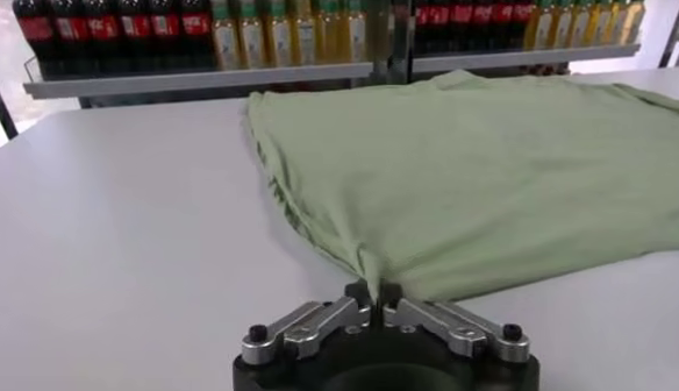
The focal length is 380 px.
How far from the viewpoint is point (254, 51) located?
3.449 feet

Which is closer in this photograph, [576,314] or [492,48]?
[576,314]

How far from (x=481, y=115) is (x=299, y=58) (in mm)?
718

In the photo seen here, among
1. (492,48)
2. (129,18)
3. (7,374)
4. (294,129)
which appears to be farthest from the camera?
(492,48)

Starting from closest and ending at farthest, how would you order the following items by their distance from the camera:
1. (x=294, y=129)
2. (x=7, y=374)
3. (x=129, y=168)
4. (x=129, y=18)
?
(x=7, y=374)
(x=129, y=168)
(x=294, y=129)
(x=129, y=18)

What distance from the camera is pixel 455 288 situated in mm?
248

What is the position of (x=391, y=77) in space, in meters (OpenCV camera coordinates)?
(0.146, -0.330, 1.077)

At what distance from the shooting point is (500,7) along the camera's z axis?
3.800ft

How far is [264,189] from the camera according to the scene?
35.8 cm

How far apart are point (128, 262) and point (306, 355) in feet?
0.57

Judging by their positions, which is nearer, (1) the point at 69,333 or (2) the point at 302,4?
(1) the point at 69,333

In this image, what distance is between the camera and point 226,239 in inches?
11.60

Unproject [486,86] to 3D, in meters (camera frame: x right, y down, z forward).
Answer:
(0.243, -0.179, 0.626)

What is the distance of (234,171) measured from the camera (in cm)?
38.9

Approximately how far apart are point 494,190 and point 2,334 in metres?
0.35

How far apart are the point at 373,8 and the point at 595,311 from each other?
3.332 feet

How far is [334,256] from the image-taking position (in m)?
0.27

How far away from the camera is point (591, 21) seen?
4.076ft

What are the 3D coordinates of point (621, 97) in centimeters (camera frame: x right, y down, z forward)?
(42.5, -14.8, 56.4)

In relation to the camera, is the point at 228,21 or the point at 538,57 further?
the point at 538,57

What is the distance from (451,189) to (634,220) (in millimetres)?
139

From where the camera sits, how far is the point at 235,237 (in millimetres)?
296

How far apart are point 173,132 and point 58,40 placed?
2.407 feet
